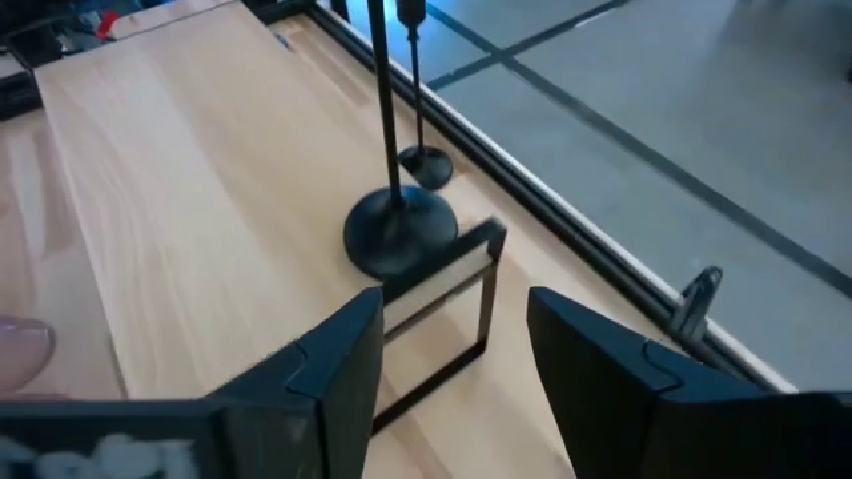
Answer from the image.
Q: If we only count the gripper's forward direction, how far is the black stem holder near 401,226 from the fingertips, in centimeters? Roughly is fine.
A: 14
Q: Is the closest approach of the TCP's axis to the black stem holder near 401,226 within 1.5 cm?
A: No
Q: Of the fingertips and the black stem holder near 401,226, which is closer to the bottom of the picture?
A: The fingertips
